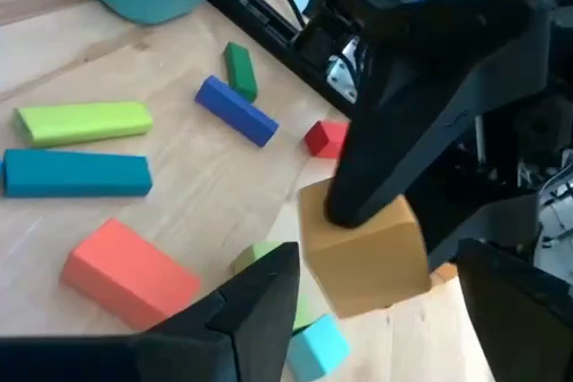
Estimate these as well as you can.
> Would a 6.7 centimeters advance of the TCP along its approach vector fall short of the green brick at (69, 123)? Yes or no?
Yes
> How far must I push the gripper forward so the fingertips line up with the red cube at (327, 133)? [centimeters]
About 29.2 centimeters
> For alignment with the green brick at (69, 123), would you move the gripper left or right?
Left
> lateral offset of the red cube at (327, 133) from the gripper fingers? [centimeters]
2.2 centimeters to the left
